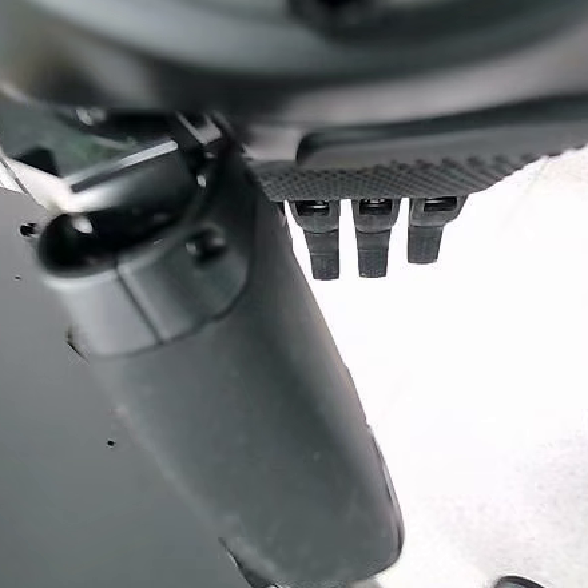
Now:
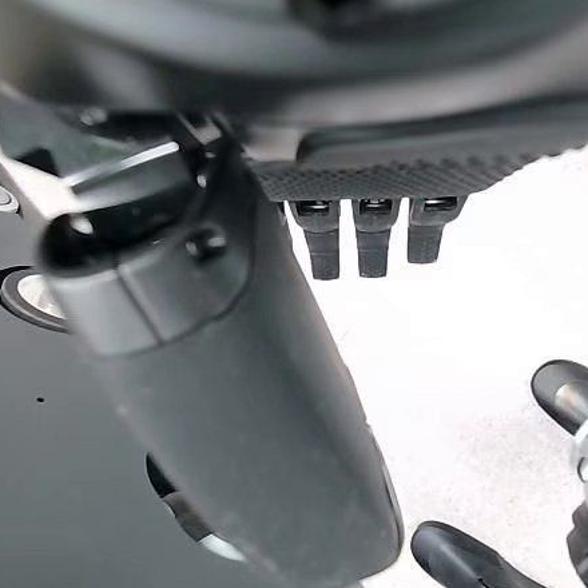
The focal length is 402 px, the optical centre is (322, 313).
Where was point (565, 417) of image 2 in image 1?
out of view
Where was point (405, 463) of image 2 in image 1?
[477, 514]
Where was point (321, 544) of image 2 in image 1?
moved
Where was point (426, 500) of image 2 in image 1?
[504, 557]
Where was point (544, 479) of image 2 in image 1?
out of view
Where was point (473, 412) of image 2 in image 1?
[551, 459]
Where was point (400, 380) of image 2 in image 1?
[466, 423]
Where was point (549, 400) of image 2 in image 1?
out of view
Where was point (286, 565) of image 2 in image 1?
on the gripper
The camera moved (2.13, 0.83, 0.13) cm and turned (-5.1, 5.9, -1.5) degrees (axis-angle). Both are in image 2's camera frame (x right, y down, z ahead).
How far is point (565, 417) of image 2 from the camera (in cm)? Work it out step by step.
Match in image 1: out of view, so can't triangulate
Depth ≈ 41.6 cm
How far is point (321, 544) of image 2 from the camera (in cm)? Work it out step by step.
Match in image 1: it moved, so can't triangulate
Depth ≈ 7.1 cm
